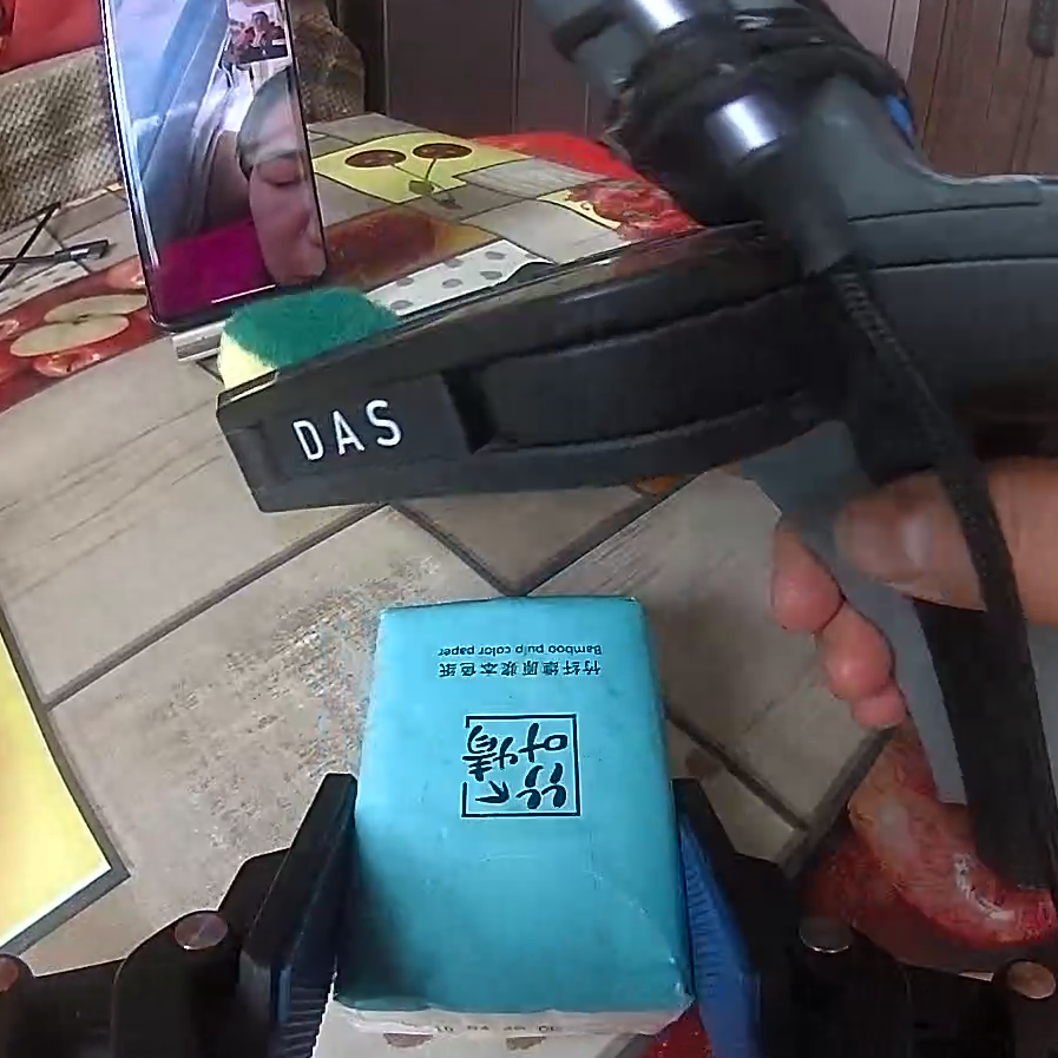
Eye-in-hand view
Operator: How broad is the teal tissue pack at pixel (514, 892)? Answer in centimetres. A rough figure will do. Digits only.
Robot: 5
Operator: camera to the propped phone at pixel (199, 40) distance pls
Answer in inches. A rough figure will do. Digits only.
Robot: 7
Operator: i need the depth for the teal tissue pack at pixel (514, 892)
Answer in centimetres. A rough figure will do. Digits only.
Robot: 10
